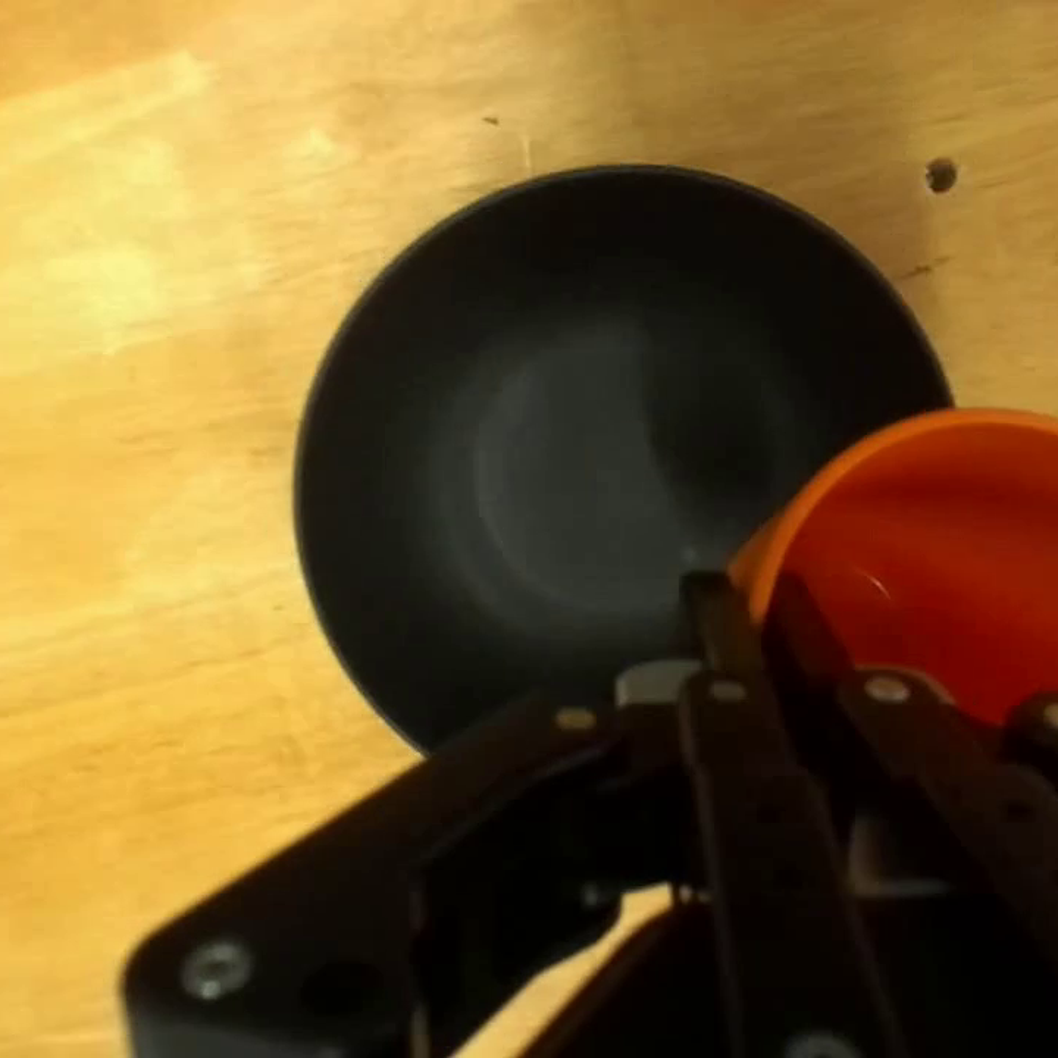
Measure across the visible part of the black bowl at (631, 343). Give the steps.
Physical size ~ 17.2 cm
Opposite edges: (335, 649), (800, 210)
Size in the image = sqrt((800 - 335)**2 + (649 - 210)**2) = 639 px
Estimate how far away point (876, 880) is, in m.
0.11
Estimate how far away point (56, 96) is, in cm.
32.9
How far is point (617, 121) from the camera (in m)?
0.32
